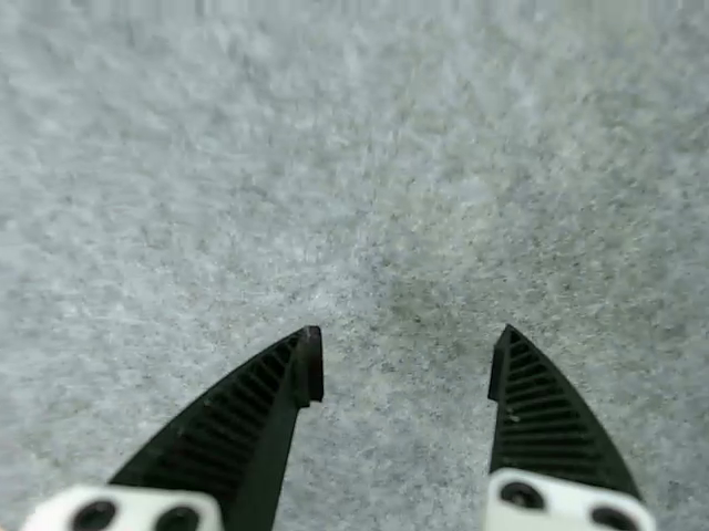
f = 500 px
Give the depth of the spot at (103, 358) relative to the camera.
roughly 0.158 meters

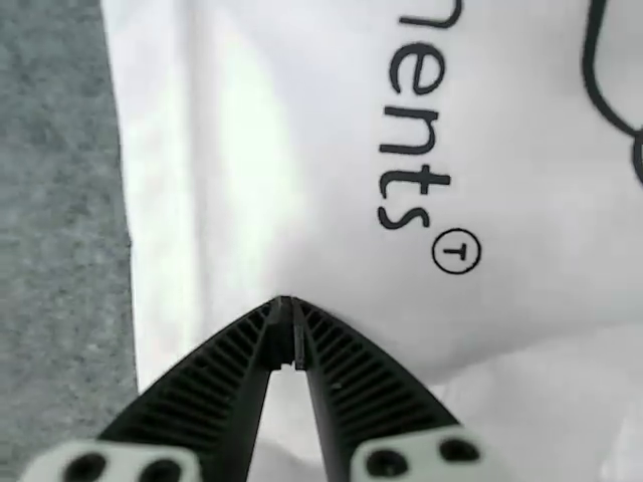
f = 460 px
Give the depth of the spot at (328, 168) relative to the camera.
roughly 0.121 meters

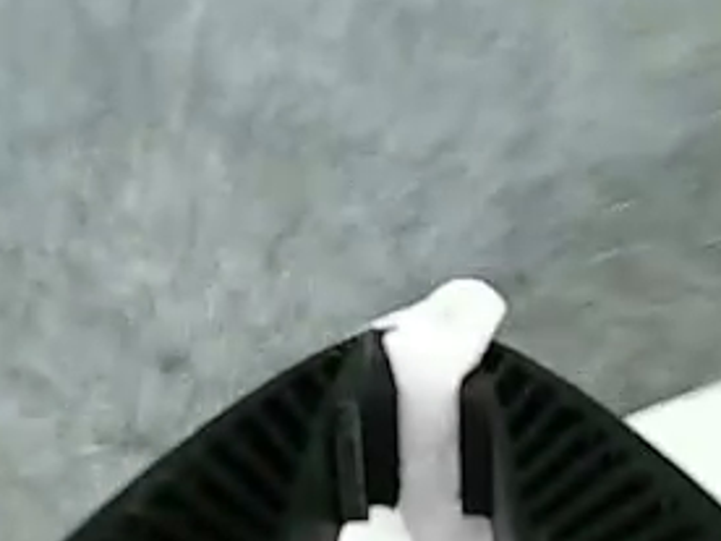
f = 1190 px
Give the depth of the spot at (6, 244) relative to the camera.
roughly 0.178 meters

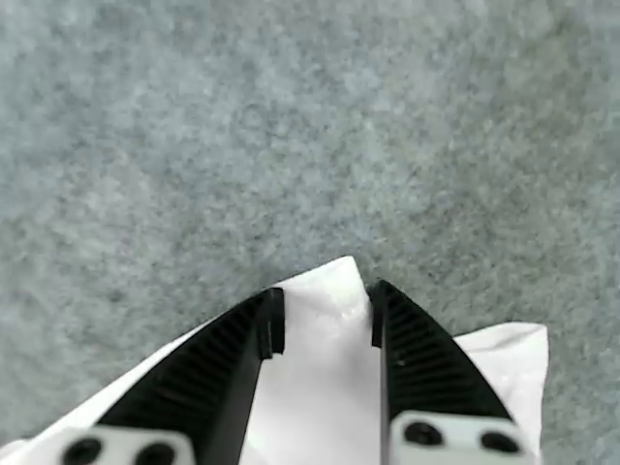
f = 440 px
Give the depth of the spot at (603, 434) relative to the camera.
roughly 0.151 meters

